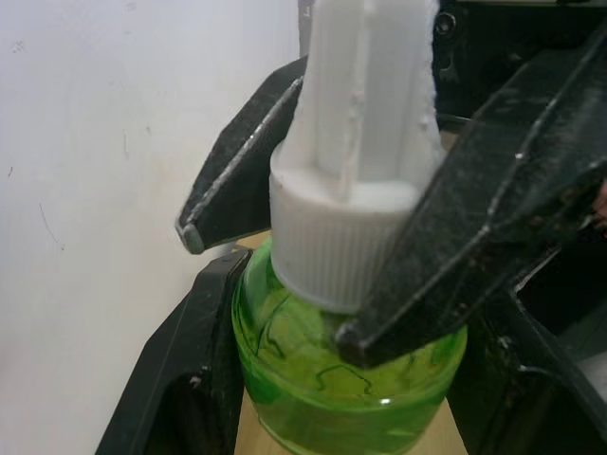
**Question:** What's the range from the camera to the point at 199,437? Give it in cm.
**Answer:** 6.2 cm.

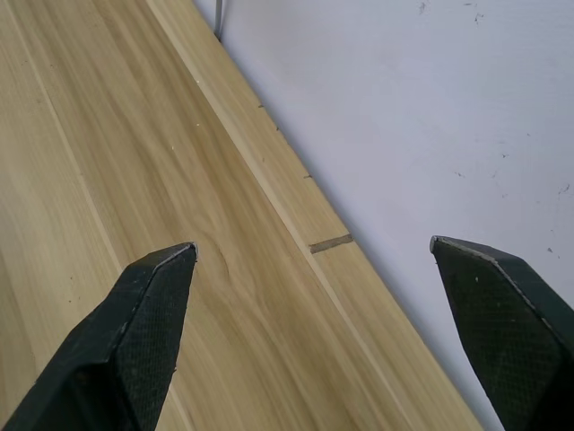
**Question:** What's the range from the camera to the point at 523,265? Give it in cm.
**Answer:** 7.5 cm.

